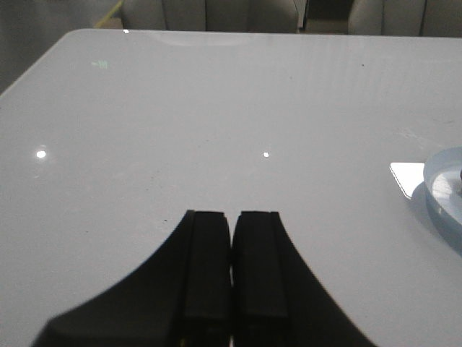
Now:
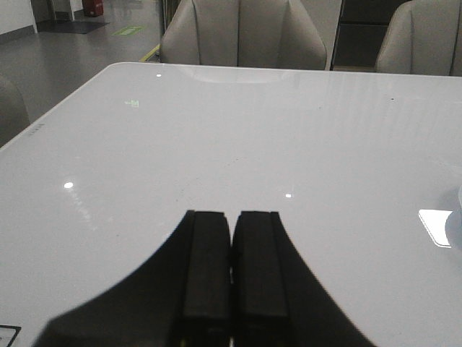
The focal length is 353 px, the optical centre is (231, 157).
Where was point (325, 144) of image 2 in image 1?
[297, 115]
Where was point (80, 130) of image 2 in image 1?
[41, 108]
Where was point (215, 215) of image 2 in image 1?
on the gripper
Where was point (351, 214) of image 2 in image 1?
[321, 187]
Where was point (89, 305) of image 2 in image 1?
on the gripper
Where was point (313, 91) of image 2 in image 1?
[285, 56]
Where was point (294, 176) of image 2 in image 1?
[267, 150]
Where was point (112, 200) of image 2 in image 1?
[81, 185]
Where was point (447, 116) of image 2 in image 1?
[415, 79]
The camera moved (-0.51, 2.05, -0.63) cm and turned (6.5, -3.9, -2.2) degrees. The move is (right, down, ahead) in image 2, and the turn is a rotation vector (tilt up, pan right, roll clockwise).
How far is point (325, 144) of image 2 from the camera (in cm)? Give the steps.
In image 1: (297, 115)
Lens distortion: small
With the camera's turn undone = (297, 115) rotated by (-6.5, 3.9, 2.2) degrees = (323, 158)
Shift in y = 158 - 144 = 14 px
Pixels from centre = 158 - 157 = 1 px
Depth = (focal length * move down - pixels from centre * move ahead) / shift = (353 * 2.05 - 1 * (-0.63)) / 14 = (723.65 - (-0.63)) / 14 = 724.28 / 14 = 51.7 cm
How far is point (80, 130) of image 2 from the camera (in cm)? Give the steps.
In image 1: (41, 108)
Lens distortion: small
With the camera's turn undone = (41, 108) rotated by (-6.5, 3.9, 2.2) degrees = (74, 143)
Shift in y = 143 - 130 = 13 px
Pixels from centre = 143 - 157 = -14 px
Depth = (focal length * move down - pixels from centre * move ahead) / shift = (353 * 2.05 - (-14) * (-0.63)) / 13 = (723.65 - 8.82) / 13 = 714.83 / 13 = 55.0 cm
